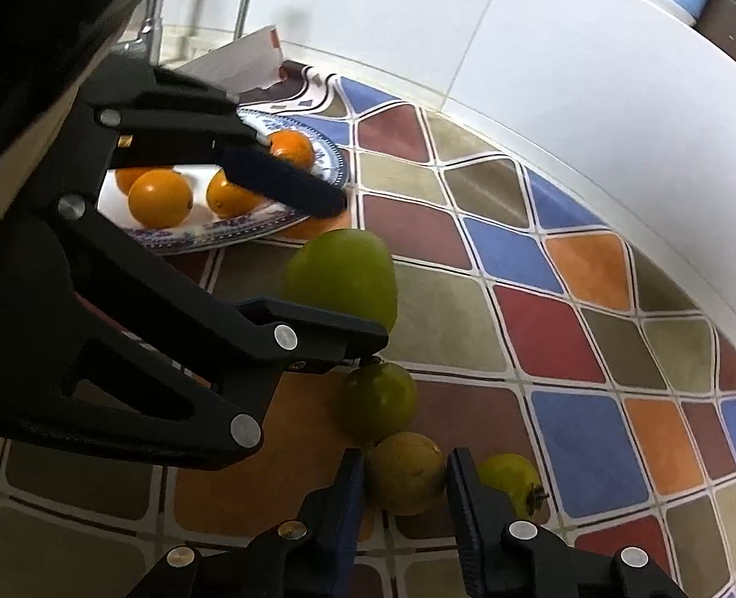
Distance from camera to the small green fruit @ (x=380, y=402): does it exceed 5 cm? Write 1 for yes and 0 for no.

1

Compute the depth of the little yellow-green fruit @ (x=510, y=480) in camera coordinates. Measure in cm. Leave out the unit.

10.3

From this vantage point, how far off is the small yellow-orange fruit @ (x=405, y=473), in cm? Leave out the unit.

10.4

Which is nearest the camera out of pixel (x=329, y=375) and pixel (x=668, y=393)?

pixel (x=329, y=375)

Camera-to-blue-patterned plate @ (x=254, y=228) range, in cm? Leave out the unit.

18.1

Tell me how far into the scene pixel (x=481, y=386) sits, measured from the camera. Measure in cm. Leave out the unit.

16.5

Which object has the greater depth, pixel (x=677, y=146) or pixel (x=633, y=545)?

pixel (x=677, y=146)

